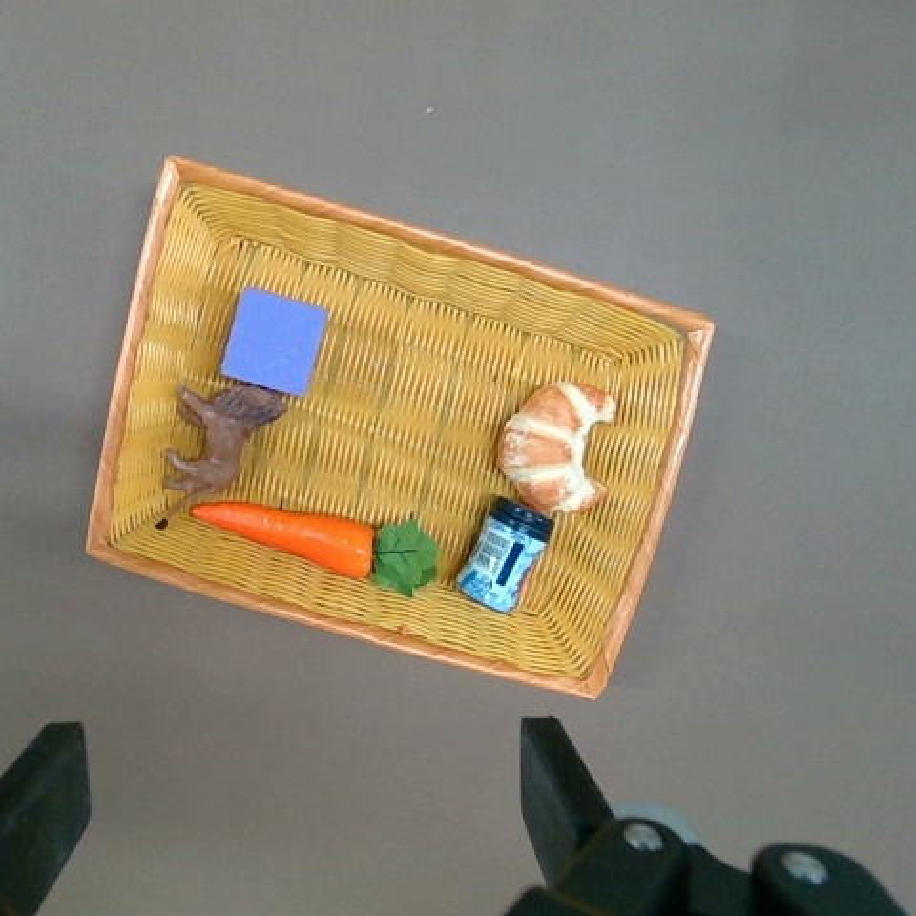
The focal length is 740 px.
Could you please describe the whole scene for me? A yellow woven basket with an orange-brown rim sits at an angle on a plain grey surface. Inside it are a blue-purple square block, a brown lion figurine, a carrot with a green leafy top, a croissant and a small blue container with a dark lid. Dark gripper parts are visible along the bottom of the view.
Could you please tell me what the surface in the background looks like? It is a plain, smooth grey surface.
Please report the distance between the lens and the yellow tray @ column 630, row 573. Approx. 530 mm.
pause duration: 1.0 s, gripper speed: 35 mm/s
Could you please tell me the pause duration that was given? The pause duration given is 1.0 s.
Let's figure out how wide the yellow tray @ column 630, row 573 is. Approx. 395 mm.
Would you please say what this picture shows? The picture shows a woven basket holding a handful of assorted items, seen from above with dark gripper parts at the bottom edge.
